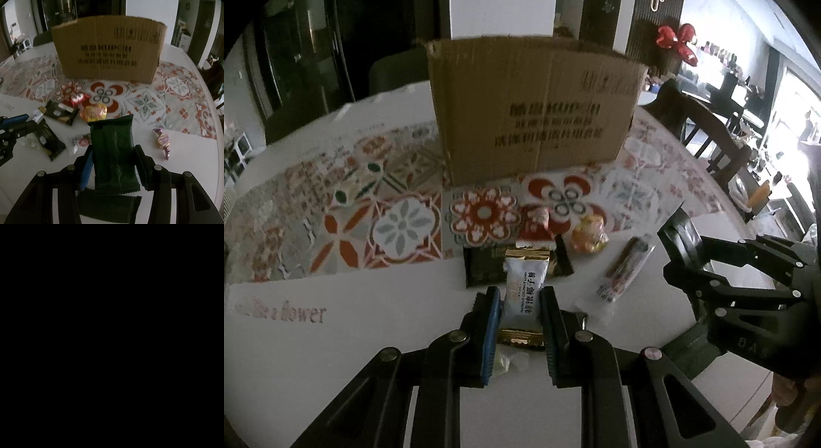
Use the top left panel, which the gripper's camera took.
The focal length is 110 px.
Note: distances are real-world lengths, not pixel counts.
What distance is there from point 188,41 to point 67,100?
364.7 cm

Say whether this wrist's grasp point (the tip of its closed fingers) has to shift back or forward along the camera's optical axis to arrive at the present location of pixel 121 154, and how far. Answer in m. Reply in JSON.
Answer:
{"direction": "back", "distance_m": 0.028}

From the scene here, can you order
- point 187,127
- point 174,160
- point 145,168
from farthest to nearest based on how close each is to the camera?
point 187,127, point 174,160, point 145,168

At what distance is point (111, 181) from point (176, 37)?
3.91 metres

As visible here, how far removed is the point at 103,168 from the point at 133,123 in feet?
0.35

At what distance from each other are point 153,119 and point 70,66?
22.2 cm

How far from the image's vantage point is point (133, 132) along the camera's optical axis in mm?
174

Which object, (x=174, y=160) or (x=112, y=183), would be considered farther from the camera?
(x=174, y=160)

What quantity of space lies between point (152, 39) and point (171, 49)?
0.41 m

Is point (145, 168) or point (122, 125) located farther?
point (122, 125)

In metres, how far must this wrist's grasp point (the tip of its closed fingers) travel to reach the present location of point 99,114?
0.07

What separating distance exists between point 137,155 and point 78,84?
0.732ft

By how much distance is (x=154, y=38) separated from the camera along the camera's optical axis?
0.15 metres

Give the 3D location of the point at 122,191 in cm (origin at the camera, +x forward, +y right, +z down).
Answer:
(8.3, 1.0, 7.8)

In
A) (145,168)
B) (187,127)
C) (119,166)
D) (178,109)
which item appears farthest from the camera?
(178,109)

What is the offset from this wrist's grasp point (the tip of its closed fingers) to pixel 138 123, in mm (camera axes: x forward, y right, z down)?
(57, 42, -24)

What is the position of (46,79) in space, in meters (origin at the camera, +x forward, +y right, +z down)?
(0.285, -0.213, -0.110)

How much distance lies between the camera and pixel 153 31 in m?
0.14

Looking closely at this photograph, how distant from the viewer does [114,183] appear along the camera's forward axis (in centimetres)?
8.7

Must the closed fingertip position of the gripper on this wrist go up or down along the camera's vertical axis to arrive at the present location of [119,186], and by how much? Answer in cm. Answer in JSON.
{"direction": "down", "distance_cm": 2.8}

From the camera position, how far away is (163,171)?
0.06 metres

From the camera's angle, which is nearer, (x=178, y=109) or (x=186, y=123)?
(x=186, y=123)

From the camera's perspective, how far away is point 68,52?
19.5cm

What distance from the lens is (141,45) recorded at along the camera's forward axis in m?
0.17

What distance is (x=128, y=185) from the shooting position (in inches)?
3.39

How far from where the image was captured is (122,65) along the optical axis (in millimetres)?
212

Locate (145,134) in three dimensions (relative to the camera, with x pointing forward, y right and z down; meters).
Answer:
(0.171, 0.056, 0.038)
